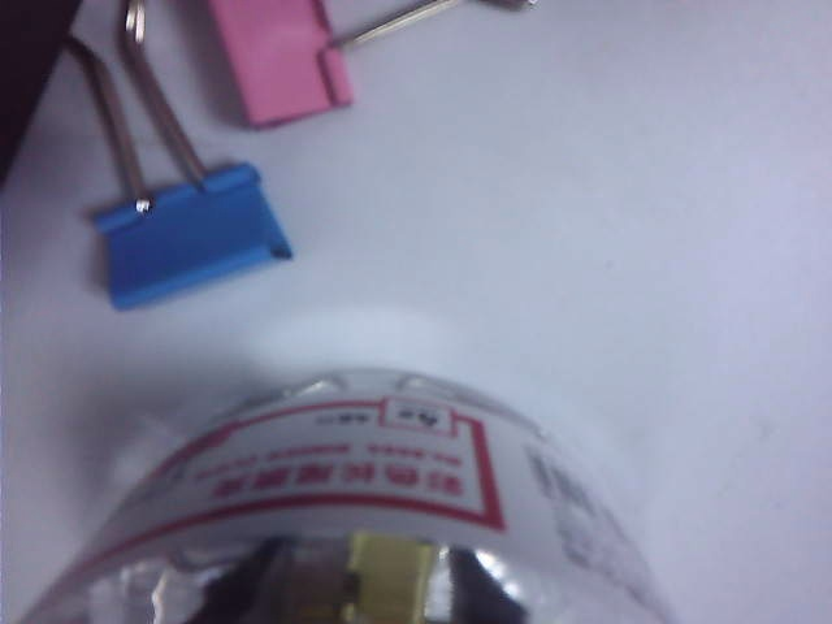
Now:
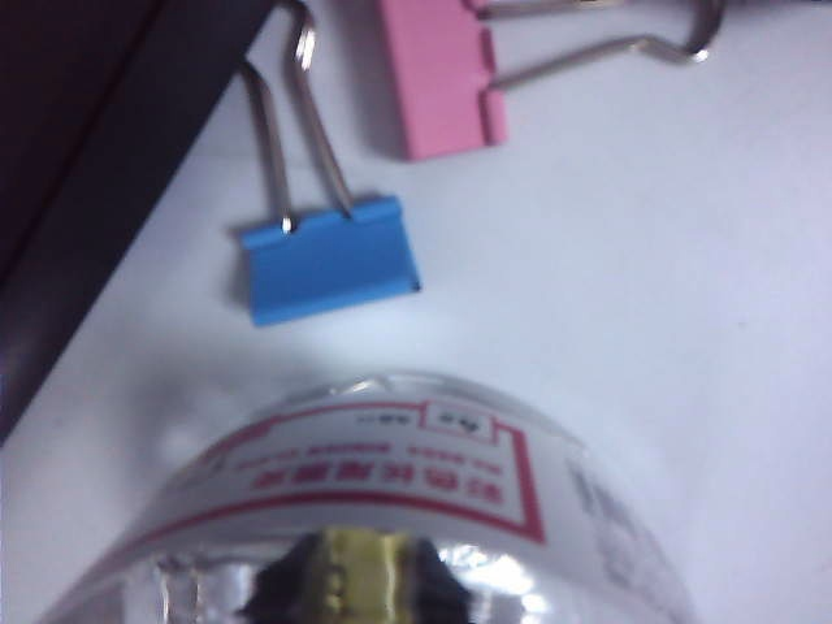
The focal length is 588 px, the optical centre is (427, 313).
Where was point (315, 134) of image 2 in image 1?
[159, 108]
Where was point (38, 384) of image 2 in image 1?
out of view
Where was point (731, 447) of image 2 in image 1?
[607, 382]
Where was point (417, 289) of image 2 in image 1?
[286, 257]
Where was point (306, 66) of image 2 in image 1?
[139, 39]
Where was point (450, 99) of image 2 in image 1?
[286, 60]
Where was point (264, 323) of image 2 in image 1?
[129, 304]
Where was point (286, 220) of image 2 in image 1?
[144, 200]
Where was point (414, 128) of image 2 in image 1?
[250, 92]
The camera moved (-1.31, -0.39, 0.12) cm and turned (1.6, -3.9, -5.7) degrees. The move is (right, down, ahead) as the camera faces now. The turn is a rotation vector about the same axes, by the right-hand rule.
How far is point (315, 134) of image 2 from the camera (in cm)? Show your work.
Same point in image 1: (159, 108)
Lens distortion: small
With the camera's turn undone = (159, 108) rotated by (-1.6, 3.9, 5.7) degrees = (228, 109)
Parallax in x = 228 - 315 = -87 px
Pixels from centre = 228 - 427 = -199 px
Depth = (focal length · move right - pixels from centre · move ahead) / parallax = (588 · (-1.31) - (-199) · 0.12) / (-87) = (-770.28 - (-23.88)) / (-87) = -746.4 / (-87) = 8.6 cm
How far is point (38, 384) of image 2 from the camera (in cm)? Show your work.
Same point in image 1: out of view, so can't triangulate
Estimated depth ≈ 9.2 cm
